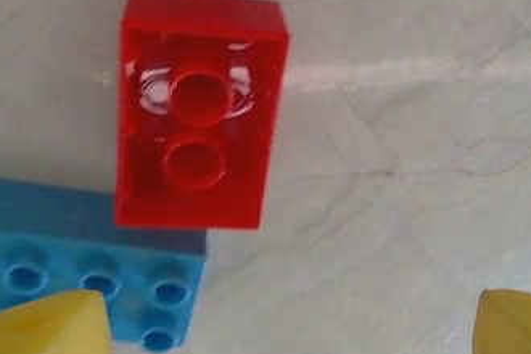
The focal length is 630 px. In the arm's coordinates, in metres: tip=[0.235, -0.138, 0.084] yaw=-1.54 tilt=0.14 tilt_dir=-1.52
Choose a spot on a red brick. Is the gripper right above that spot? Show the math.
Red brick: at (197, 108)
Going straight down, the gripper lands at: (259, 158)
Offset right in the picture ≈ -0.013 m
Offset up in the picture ≈ 0.012 m
Picture right, in the arm's axes = (cos(yaw), sin(yaw)) = (cos(-1.54), sin(-1.54)) = (0.031, -1.000)
Picture up, in the arm's axes = (-sin(yaw), cos(yaw)) = (1.000, 0.031)
Move = offset right * picture right + offset up * picture up = -0.013 * (0.031, -1.000) + 0.012 * (1.000, 0.031) = (0.012, 0.013) m
New position = tip + move = (0.235, -0.138) + (0.012, 0.013) = (0.247, -0.125) m
Length of the move = sqrt(0.012^2 + 0.013^2) = 0.018 m
Lined up (within 0.02 m)? 0.018 < 0.02, so yes
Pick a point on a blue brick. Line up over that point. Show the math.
Blue brick: at (57, 266)
Going straight down, the gripper lands at: (259, 158)
Offset right in the picture ≈ -0.047 m
Offset up in the picture ≈ -0.027 m
Picture right, in the arm's axes = (cos(yaw), sin(yaw)) = (cos(-1.54), sin(-1.54)) = (0.031, -1.000)
Picture up, in the arm's axes = (-sin(yaw), cos(yaw)) = (1.000, 0.031)
Move = offset right * picture right + offset up * picture up = -0.047 * (0.031, -1.000) + (-0.027) * (1.000, 0.031) = (-0.028, 0.046) m
New position = tip + move = (0.235, -0.138) + (-0.028, 0.046) = (0.207, -0.092) m
Length of the move = sqrt((-0.028)^2 + 0.046^2) = 0.054 m
Lined up before the move (within 0.02 m)? 0.054 >= 0.02, so no
